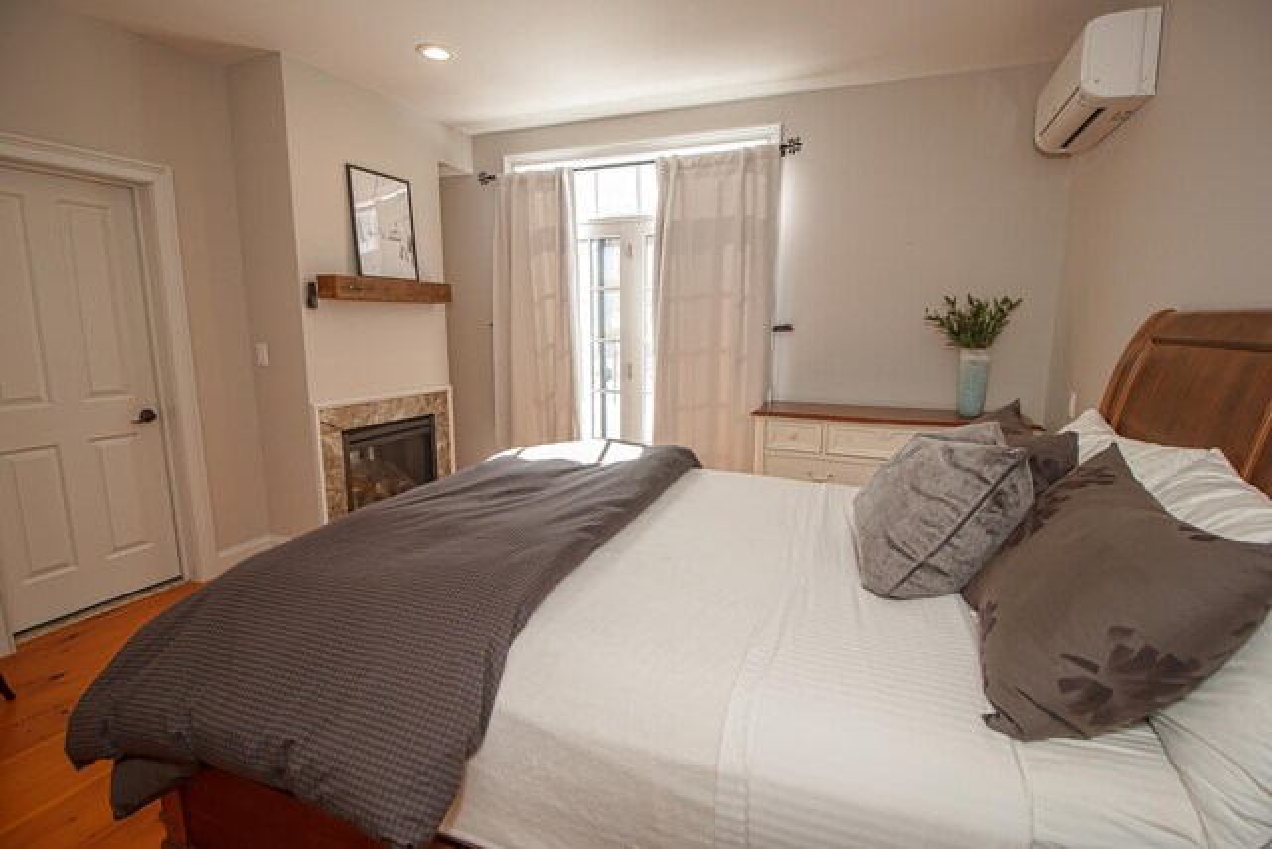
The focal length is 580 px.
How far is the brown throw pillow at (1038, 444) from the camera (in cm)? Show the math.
Endpoints: (1004, 405), (1066, 475)
Real span ≈ 21.3 cm
Span in the image = √((1066 - 1004)² + (475 - 405)²) = 94 px
Distance from the camera = focal length · real span / span in the image = 580 · 21.3 / 94 = 131.4 cm
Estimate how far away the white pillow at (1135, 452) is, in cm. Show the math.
Endpoints: (1058, 432), (1208, 452)
Real span ≈ 32.4 cm
Span in the image = √((1208 - 1058)² + (452 - 432)²) = 151 px
Distance from the camera = focal length · real span / span in the image = 580 · 32.4 / 151 = 124.5 cm
